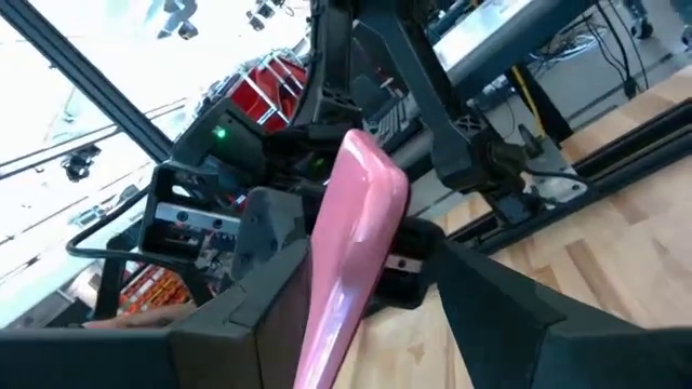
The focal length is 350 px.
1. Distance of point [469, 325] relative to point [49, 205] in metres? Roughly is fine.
4.2 metres.
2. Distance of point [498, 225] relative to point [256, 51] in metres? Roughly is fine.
3.4 metres.
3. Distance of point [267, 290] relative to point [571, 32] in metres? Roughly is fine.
3.9 metres.
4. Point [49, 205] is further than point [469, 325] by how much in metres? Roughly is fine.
3.1 metres.
